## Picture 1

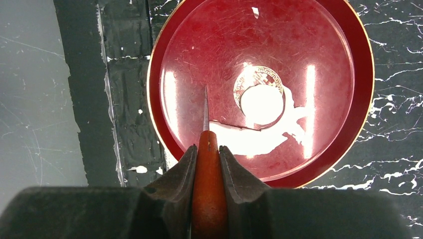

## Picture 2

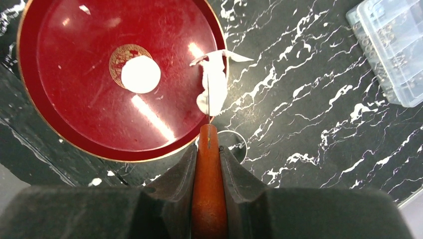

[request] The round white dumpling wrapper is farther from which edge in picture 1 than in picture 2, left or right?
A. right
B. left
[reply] B. left
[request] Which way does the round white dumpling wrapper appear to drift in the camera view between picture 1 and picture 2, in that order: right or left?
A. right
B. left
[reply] B. left
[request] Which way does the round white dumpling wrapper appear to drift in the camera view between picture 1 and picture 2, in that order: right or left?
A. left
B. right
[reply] A. left
